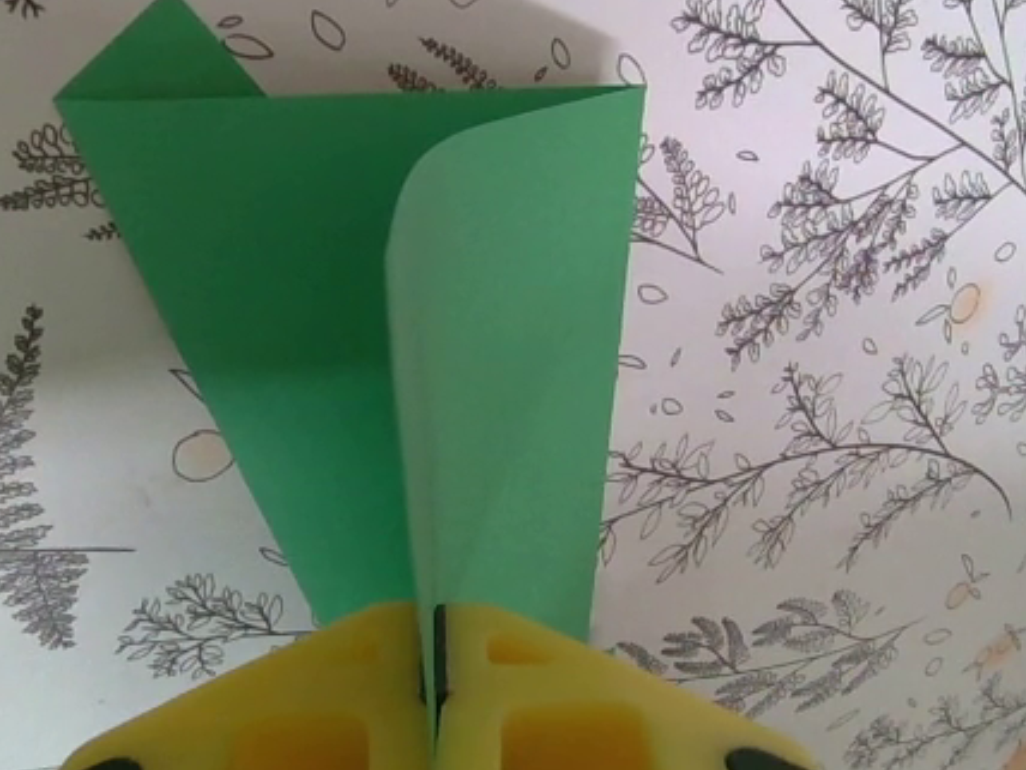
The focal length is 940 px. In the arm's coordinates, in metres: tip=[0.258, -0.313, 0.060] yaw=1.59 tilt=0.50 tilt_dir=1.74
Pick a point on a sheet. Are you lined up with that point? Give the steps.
Sheet: at (267, 281)
Where the gripper would land: (282, 454)
Error right in the image: about -0.001 m
Error up in the image: about 0.026 m
Image right, in the arm's axes = (cos(yaw), sin(yaw)) = (cos(1.59), sin(1.59)) = (-0.019, 1.000)
Image up, in the arm's axes = (-sin(yaw), cos(yaw)) = (-1.000, -0.019)
Move = error right * image right + error up * image up = -0.001 * (-0.019, 1.000) + 0.026 * (-1.000, -0.019) = (-0.026, -0.001) m
Goal = tip + move = (0.258, -0.313) + (-0.026, -0.001) = (0.232, -0.314) m
Length of the move = sqrt((-0.026)^2 + (-0.001)^2) = 0.026 m
Lined up (within 0.02 m)? 0.026 >= 0.02, so no
